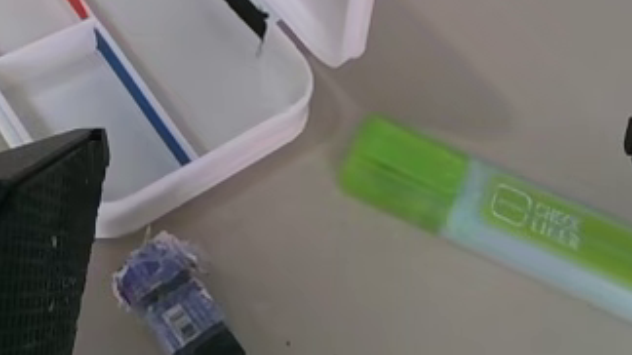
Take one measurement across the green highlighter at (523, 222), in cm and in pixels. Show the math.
Physical size ≈ 2.4 cm
Endpoints: (505, 264), (539, 188)
Size in the image = sqrt((539 - 505)^2 + (264 - 188)^2) = 83 px
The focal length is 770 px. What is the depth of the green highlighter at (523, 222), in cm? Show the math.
Depth = focal length * physical size / size in the image = 770 * 2.4 / 83 = 22.3 cm
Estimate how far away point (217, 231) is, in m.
0.207
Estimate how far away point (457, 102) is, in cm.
24.6
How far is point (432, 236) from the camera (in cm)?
21.7
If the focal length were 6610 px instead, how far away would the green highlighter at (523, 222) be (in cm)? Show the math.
Depth = focal length * physical size / size in the image = 6610 * 2.4 / 83 = 191.1 cm
